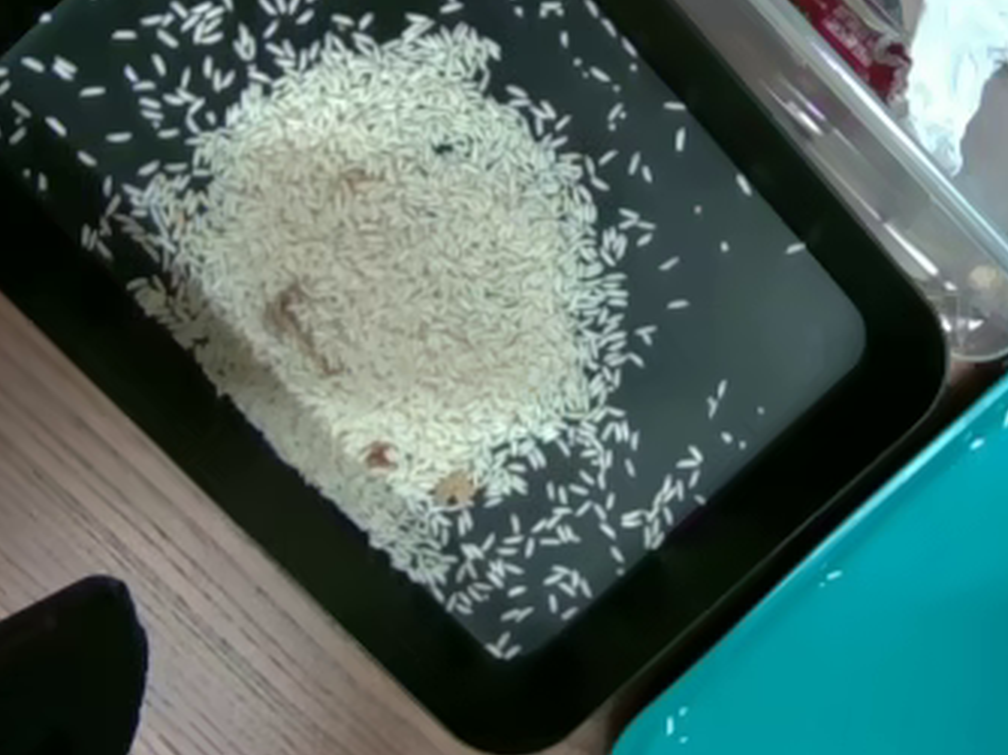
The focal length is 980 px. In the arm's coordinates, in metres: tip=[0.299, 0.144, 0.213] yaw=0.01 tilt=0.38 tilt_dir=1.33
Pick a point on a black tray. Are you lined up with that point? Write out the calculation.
Black tray: at (508, 705)
Where the gripper would land: (543, 334)
Offset right in the image ~ -0.010 m
Offset up in the image ~ -0.118 m
Image right, in the arm's axes = (cos(yaw), sin(yaw)) = (cos(0.01), sin(0.01)) = (1.000, 0.010)
Image up, in the arm's axes = (-sin(yaw), cos(yaw)) = (-0.010, 1.000)
Move = offset right * image right + offset up * image up = -0.010 * (1.000, 0.010) + (-0.118) * (-0.010, 1.000) = (-0.009, -0.118) m
New position = tip + move = (0.299, 0.144) + (-0.009, -0.118) = (0.290, 0.026) m
Length of the move = sqrt((-0.009)**2 + (-0.118)**2) = 0.118 m
Lined up (within 0.02 m)? 0.118 >= 0.02, so no
